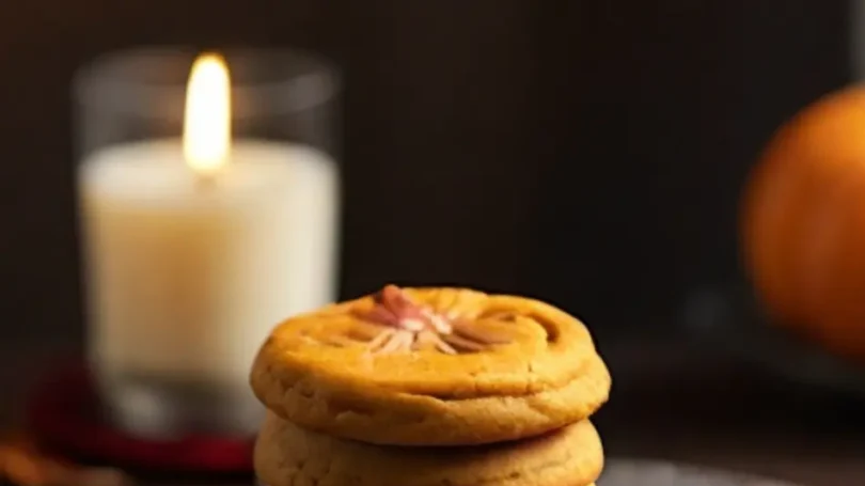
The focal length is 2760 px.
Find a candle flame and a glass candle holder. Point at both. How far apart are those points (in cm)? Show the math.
Candle flame: pixel (208, 115), depth ~ 68.4 cm
Glass candle holder: pixel (202, 223), depth ~ 68.7 cm
Offset across the image ~ 2.7 cm
Depth offset = 68.7 - 68.4 = 0.3 cm
Total distance = sqrt(offset across the image**2 + depth offset**2) = sqrt(2.7**2 + 0.3**2) = 2.7 cm
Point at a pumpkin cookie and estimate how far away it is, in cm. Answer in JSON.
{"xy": [430, 367], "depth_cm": 51.6}
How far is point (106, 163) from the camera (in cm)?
69.5
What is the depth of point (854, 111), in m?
0.739
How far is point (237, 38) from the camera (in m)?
0.768
